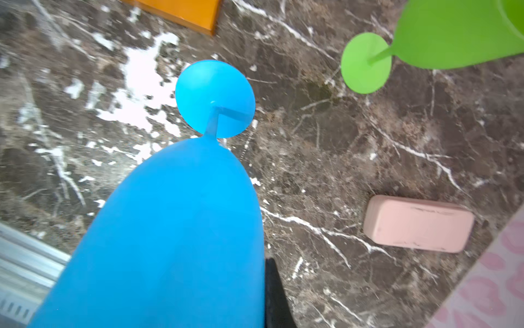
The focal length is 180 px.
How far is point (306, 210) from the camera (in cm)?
29.1
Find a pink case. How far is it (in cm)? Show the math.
Pixel: (417, 224)
Opposite edges: (364, 218), (471, 230)
Apparent span = sqrt((471 - 364)^2 + (230 - 218)^2) = 108 px
Real span ≈ 16.8 cm
Distance from the camera = focal length * real span / apparent span = 180 * 16.8 / 108 = 28.0 cm
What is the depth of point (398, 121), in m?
0.280
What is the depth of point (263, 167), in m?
0.273
